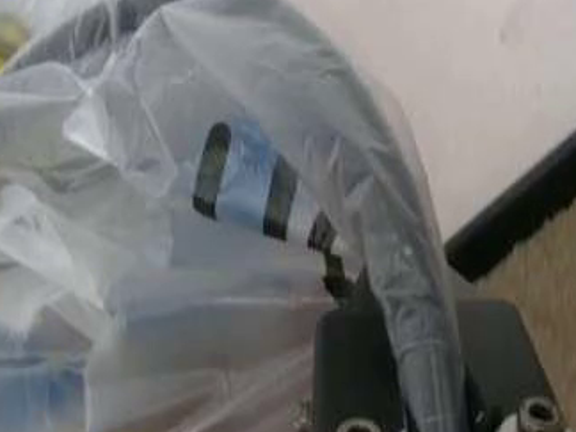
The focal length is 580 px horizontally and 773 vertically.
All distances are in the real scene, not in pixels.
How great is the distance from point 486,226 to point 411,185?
43.1cm

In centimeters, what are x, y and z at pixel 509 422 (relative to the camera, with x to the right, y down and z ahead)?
(3.4, 2.3, 8.4)

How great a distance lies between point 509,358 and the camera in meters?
0.10

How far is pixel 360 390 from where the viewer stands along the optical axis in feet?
0.31

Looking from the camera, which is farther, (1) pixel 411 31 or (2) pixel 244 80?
(1) pixel 411 31

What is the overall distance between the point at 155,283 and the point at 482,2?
13.88 inches

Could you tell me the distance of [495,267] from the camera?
531 mm

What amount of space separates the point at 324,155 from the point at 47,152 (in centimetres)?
8.6

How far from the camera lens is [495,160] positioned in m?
0.49

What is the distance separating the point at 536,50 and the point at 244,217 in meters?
0.39

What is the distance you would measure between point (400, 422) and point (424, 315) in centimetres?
1.6

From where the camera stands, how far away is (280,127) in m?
0.12

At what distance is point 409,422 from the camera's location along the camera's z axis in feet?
0.30

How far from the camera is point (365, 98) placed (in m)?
0.12

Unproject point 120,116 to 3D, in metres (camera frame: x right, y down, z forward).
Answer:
(-0.042, -0.019, 0.152)

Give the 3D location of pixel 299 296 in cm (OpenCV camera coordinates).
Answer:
(0.3, 1.5, 14.8)

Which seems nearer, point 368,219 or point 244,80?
point 368,219

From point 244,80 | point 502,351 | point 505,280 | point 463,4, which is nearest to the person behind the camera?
point 502,351

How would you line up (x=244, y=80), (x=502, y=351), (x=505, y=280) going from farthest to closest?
(x=505, y=280), (x=244, y=80), (x=502, y=351)

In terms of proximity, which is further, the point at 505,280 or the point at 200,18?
the point at 505,280

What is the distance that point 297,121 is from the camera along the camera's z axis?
0.400 feet

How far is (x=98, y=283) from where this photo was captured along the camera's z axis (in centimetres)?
16.4

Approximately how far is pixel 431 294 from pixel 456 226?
42.9 centimetres
